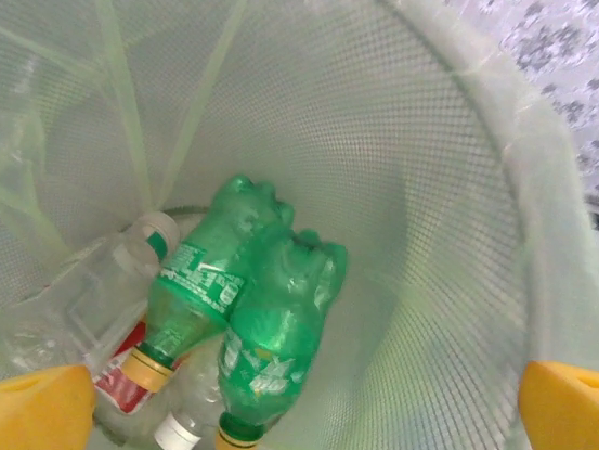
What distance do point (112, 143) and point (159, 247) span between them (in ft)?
0.368

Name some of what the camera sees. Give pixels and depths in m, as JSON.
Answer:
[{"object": "bin", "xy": [434, 163], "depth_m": 0.173}]

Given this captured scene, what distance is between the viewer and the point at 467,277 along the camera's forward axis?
0.520ft

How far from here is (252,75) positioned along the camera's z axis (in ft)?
0.731

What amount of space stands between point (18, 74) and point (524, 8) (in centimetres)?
32.2

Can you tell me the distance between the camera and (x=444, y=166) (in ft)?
0.553

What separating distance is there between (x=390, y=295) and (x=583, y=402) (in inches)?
6.01

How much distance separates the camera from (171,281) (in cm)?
23.5

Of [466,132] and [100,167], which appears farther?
[100,167]

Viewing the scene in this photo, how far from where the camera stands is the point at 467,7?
1.025 ft

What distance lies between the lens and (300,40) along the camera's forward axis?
19.4 centimetres

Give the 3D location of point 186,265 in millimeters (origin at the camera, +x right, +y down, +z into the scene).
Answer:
(-63, 23, 239)

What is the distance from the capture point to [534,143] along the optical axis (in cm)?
13.0

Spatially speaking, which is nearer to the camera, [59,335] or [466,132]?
[466,132]

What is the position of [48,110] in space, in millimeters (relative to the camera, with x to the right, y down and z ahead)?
(-132, -60, 222)

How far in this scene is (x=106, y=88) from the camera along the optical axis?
0.233 metres

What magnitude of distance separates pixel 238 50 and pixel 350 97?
6.3cm

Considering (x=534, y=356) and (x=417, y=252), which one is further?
(x=417, y=252)
